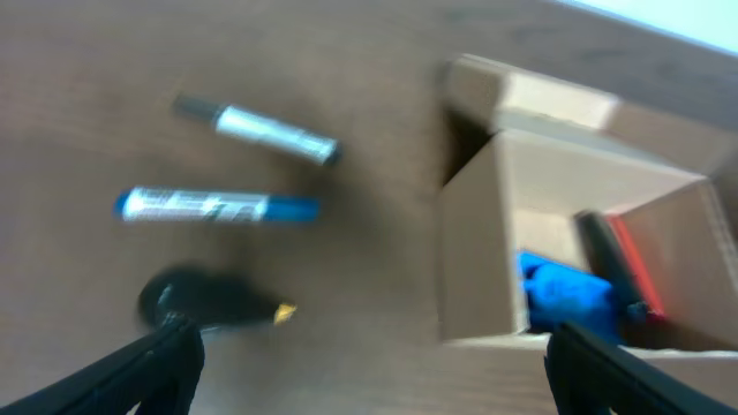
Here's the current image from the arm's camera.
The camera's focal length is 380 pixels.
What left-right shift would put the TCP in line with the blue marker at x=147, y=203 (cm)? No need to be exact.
left by 16 centimetres

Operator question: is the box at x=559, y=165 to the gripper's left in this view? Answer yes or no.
no

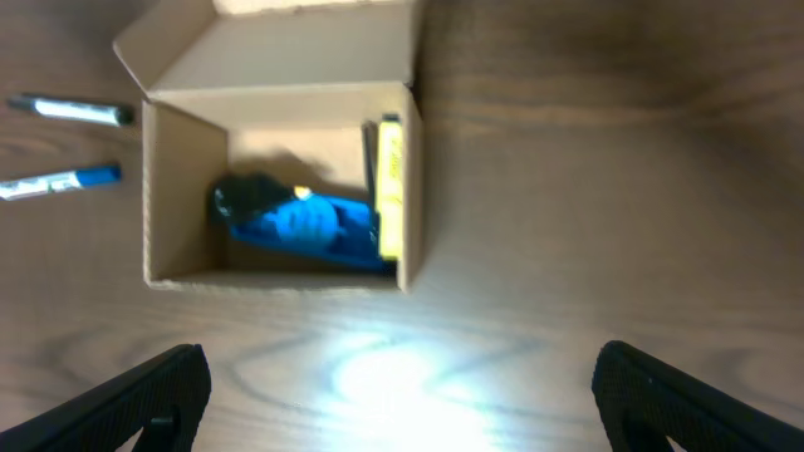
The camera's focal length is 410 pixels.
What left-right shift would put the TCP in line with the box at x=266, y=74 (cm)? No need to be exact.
left by 9 centimetres

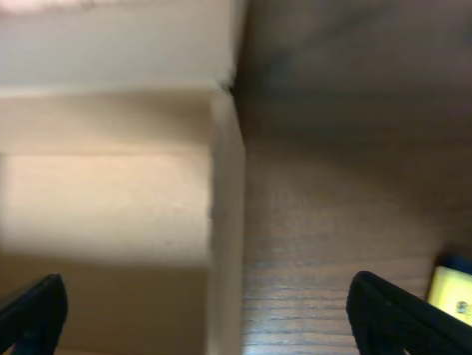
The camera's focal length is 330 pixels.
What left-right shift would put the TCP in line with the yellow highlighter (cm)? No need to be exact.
right by 13 centimetres

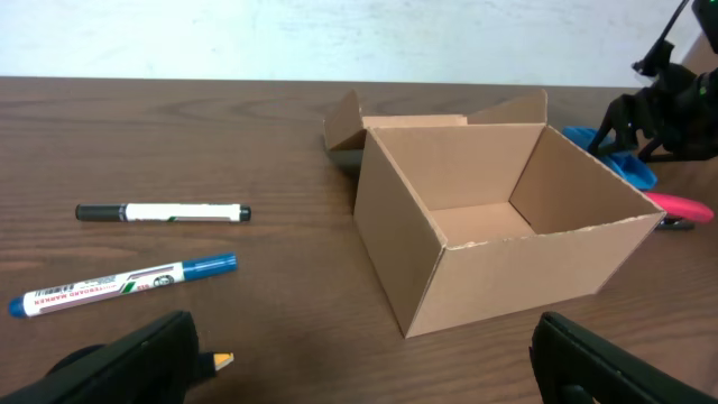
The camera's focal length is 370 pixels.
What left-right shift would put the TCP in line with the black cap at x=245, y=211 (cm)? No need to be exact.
left by 10 centimetres

